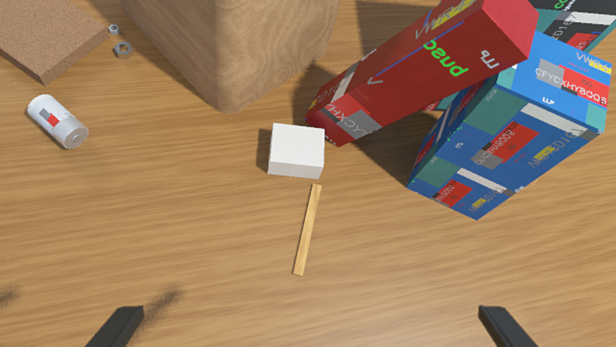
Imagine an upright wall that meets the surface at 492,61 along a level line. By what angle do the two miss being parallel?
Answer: 0 degrees.
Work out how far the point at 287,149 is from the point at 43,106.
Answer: 226 mm.
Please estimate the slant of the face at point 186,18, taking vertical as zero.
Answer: 0 degrees.
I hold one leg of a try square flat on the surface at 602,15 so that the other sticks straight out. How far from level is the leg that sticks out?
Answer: 0 degrees.
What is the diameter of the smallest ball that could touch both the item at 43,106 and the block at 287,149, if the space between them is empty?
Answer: 172 mm.
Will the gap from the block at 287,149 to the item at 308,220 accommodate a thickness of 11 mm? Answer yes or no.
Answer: No.
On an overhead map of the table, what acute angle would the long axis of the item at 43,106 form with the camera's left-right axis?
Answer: 40 degrees.
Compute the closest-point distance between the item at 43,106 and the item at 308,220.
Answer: 219 mm.
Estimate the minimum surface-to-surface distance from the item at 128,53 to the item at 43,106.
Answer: 80 mm.
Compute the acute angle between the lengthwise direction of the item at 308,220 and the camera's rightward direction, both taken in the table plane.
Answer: 78 degrees.
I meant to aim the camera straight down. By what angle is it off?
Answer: 28 degrees.
